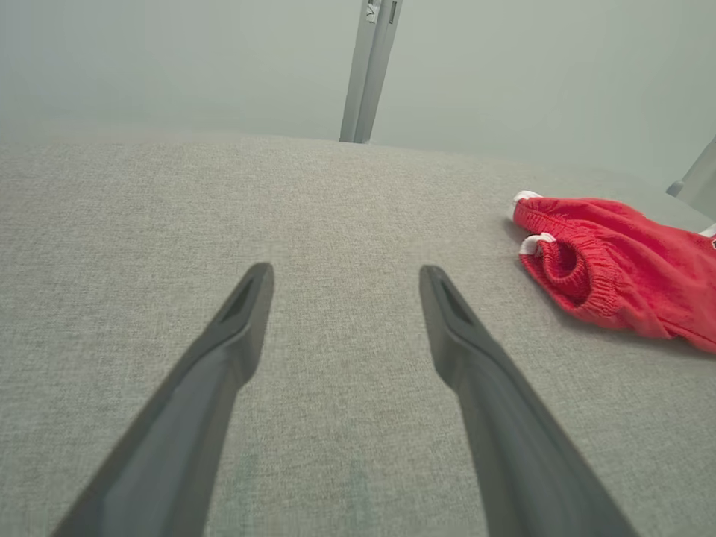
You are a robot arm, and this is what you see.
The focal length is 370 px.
The distance from the camera to the metal post at <369, 71> is 0.689 m.
The garment at <664, 275> appears at a camera distance of 0.249 m.
Seen from the camera, the surface at <357, 224> lies at a depth of 0.286 m.
Of the surface at <597, 148> and the surface at <504, 34>, the one with the larger depth is the surface at <597, 148>.
